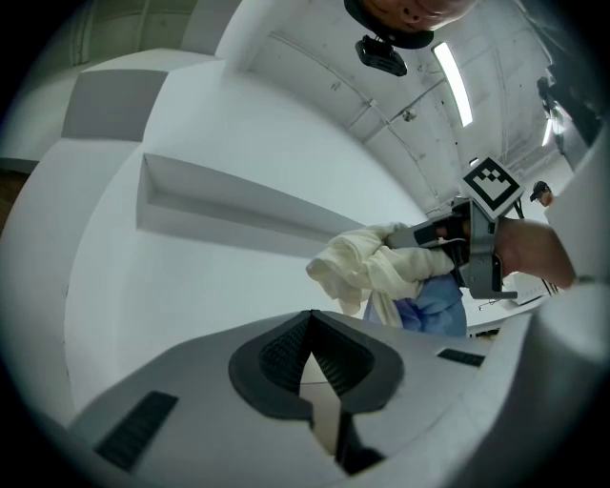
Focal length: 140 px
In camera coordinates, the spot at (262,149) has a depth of 46.7 cm.
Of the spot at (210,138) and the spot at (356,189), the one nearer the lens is the spot at (210,138).
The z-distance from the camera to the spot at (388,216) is 96.1 cm.
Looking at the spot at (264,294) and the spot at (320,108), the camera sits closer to the spot at (264,294).
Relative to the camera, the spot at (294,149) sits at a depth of 59.7 cm.
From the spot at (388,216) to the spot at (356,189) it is 36.2 cm.
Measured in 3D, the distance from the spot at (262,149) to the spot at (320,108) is 150.3 cm.
